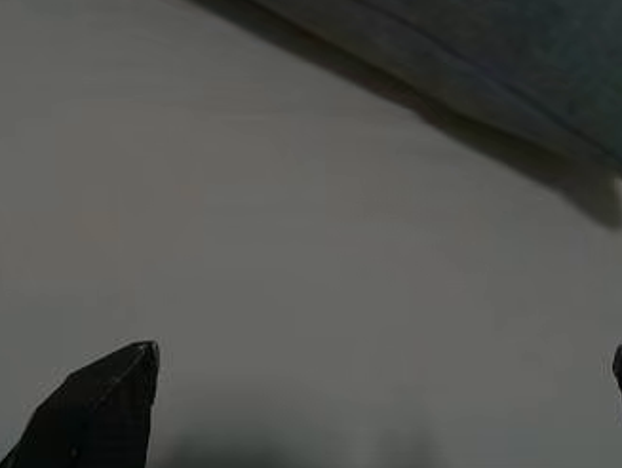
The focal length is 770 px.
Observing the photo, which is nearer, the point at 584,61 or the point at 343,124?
the point at 584,61

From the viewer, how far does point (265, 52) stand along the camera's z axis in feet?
1.186

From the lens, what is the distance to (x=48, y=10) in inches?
14.48

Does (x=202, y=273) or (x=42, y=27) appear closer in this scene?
(x=202, y=273)

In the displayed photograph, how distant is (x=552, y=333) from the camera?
31.2cm

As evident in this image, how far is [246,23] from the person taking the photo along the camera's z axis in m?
0.370

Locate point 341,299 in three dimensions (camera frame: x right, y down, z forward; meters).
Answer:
(0.012, 0.027, 0.306)

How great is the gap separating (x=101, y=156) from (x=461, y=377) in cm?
17.6

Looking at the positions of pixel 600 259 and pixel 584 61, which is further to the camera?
pixel 600 259

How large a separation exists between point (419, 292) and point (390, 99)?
0.095m

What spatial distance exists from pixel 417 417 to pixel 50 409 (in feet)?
0.735

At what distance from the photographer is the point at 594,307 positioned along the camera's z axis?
1.053 ft

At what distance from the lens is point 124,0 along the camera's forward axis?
1.225 ft

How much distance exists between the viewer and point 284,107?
347 mm

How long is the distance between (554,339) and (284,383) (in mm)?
114

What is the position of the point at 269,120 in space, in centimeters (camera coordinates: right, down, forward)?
(-1.9, -5.0, 34.3)

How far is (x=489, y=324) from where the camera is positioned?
30.9 cm

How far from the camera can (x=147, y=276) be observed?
30.3cm

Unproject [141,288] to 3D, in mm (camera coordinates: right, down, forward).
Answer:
(-67, 22, 301)

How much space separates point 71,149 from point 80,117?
0.017 m

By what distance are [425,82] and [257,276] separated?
0.108 metres
